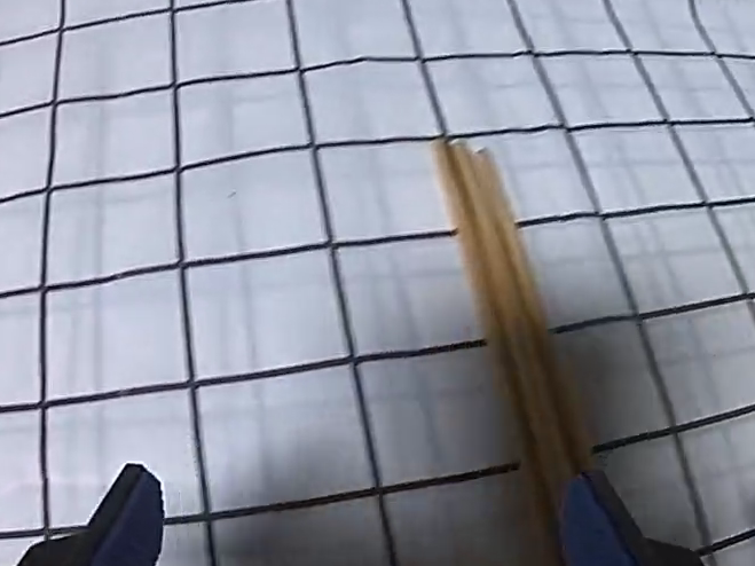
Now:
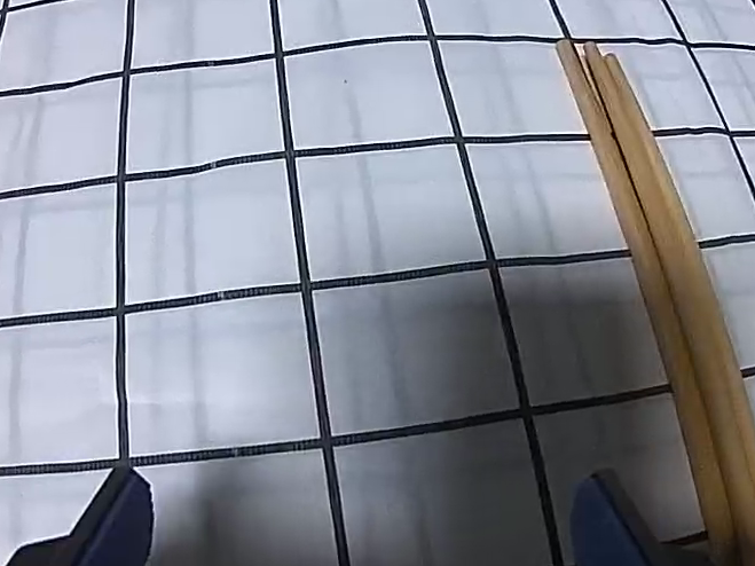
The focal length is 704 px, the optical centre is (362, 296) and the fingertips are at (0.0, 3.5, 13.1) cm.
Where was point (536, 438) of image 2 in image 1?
[387, 515]
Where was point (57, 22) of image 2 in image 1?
out of view
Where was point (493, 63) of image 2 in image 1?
[370, 167]
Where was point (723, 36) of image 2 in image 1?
[606, 115]
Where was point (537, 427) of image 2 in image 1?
[388, 505]
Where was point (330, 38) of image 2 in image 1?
[223, 151]
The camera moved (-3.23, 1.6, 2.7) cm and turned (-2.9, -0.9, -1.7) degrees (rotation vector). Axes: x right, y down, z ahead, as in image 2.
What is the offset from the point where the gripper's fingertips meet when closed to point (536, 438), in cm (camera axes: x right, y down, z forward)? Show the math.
Match in image 1: (387, 515)
Lens distortion: small
With the camera's turn undone = (387, 515) rotated by (2.9, 0.9, 1.7) degrees = (392, 477)
Shift in x = 392 - 536 = -144 px
Pixels from centre = 392 - 362 = 30 px
Depth = (focal length × move right - pixels from centre × move ahead) / shift = (704 × (-3.23) - 30 × 2.7) / (-144) = (-2273.92 - 81) / (-144) = -2354.92 / (-144) = 16.4 cm
Right of the camera ≈ 4.2 cm
Down from the camera ≈ 3.4 cm
Offset = (right, down, depth) - fingertips = (4.2, 3.4, 16.4) - (0.0, 3.5, 13.1) = (4.2, -0.1, 3.3) cm
Between the fingers? no
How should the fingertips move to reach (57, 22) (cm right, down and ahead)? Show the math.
Match in image 1: out of view, so can't triangulate
Depth ≈ 20.3 cm
Right of the camera ≈ -10.0 cm
Down from the camera ≈ -9.0 cm
Offset = (right, down, depth) - fingertips = (-10.0, -9.0, 20.3) - (0.0, 3.5, 13.1) = (-10.0, -12.5, 7.2) cm
Between the fingers? no
